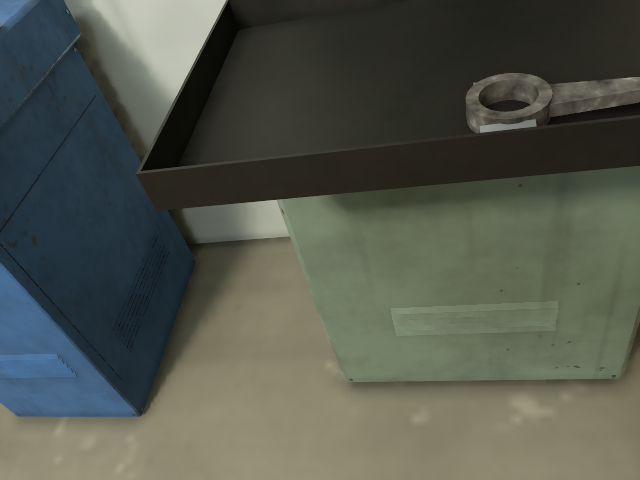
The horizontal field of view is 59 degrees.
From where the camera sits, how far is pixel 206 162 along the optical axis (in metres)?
0.624

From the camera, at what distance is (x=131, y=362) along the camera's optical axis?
1.339m

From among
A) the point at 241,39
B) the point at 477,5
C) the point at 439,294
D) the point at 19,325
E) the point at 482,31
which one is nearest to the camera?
the point at 482,31

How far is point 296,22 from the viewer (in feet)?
2.714

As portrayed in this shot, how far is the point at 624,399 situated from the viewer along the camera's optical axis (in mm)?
1143

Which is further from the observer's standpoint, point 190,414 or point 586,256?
point 190,414

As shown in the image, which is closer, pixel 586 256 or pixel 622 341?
pixel 586 256

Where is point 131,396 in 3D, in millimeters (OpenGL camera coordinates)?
(-446, -370, -1332)

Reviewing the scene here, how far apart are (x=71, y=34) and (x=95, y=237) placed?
0.430 metres

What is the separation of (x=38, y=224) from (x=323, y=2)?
67.8 centimetres

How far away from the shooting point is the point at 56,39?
113.4 cm

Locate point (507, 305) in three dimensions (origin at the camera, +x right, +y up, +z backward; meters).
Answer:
(0.342, -0.119, -1.027)

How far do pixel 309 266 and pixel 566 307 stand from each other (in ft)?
1.539

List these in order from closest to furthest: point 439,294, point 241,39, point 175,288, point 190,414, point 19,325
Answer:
1. point 241,39
2. point 439,294
3. point 19,325
4. point 190,414
5. point 175,288

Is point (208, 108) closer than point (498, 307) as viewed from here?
Yes

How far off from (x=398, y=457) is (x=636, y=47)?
34.72 inches

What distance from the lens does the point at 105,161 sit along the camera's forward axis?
1.296 meters

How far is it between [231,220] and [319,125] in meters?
1.082

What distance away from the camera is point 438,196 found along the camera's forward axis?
2.819 ft

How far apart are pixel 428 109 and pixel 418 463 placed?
0.810 m

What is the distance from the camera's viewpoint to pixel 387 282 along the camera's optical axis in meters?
1.021

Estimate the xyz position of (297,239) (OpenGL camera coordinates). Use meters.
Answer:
(-0.039, 0.001, -0.964)

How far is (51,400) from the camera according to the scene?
53.37 inches
